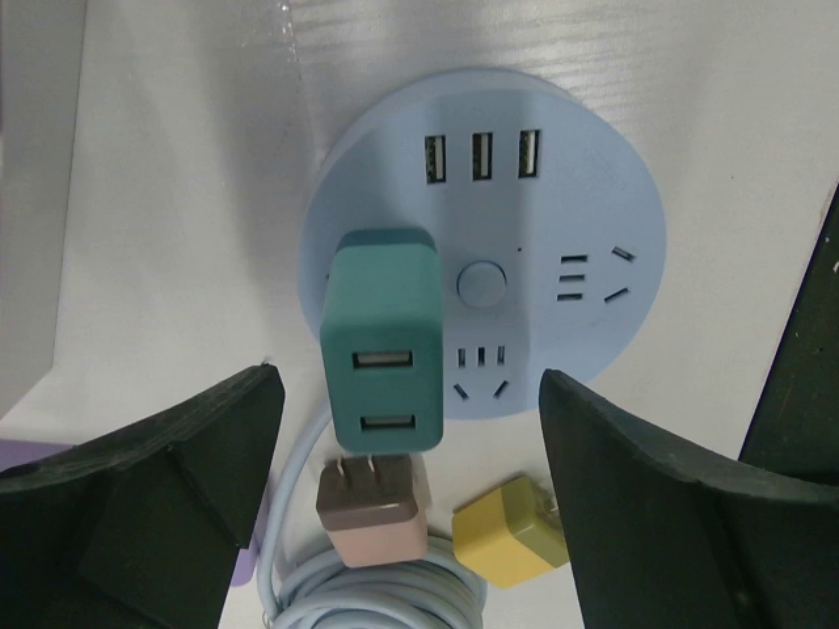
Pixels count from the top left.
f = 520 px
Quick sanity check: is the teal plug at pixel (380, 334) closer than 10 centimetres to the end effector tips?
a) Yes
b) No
a

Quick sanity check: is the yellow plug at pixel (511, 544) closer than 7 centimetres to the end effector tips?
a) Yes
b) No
b

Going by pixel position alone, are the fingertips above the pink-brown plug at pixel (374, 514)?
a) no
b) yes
b

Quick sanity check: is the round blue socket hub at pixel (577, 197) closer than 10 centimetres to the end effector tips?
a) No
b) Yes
b

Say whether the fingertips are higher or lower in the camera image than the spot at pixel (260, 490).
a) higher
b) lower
a

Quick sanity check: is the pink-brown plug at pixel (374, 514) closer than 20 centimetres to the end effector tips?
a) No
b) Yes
b

